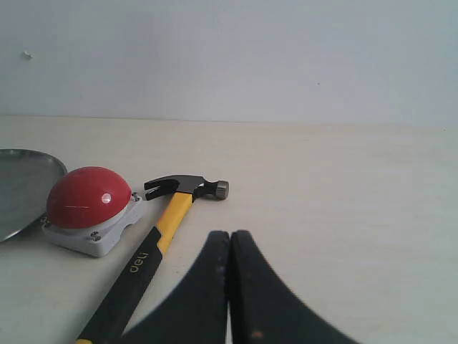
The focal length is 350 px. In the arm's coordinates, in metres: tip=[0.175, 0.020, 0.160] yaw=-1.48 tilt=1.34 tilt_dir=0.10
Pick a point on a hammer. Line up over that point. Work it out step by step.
Hammer: pixel (104, 329)
Spot straight below the gripper: below the picture
Error right in the picture ≈ -0.101 m
Error up in the picture ≈ 0.072 m
Picture right, in the arm's axes = (cos(yaw), sin(yaw)) = (cos(-1.48), sin(-1.48)) = (0.091, -0.996)
Picture up, in the arm's axes = (-sin(yaw), cos(yaw)) = (0.996, 0.091)
Move = error right × picture right + error up × picture up = -0.101 × (0.091, -0.996) + 0.072 × (0.996, 0.091) = (0.063, 0.107) m
Goal = tip + move = (0.175, 0.020) + (0.063, 0.107) = (0.238, 0.127) m
Distance to move = √(0.063² + 0.107²) = 0.124 m
Lined up to begin with (within 0.02 m)? 0.124 ≥ 0.02, so no
